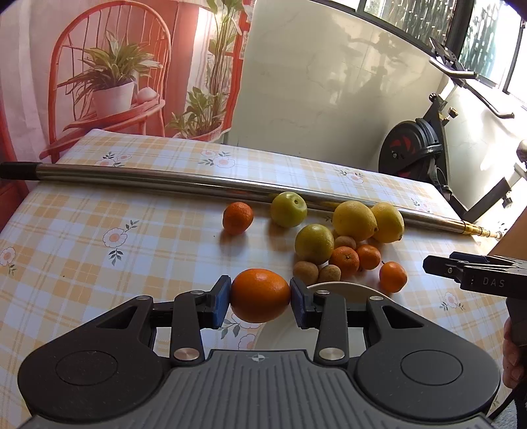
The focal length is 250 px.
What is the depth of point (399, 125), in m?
1.216
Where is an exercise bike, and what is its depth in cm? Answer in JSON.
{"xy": [414, 148], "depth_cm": 107.8}
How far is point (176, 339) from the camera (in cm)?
6.7
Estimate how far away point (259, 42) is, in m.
1.034
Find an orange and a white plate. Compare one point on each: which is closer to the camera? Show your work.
Orange: at (260, 295), depth ~ 12.6 cm
White plate: at (279, 334), depth ~ 20.8 cm
Comparison: 12.6 < 20.8
Closer: orange
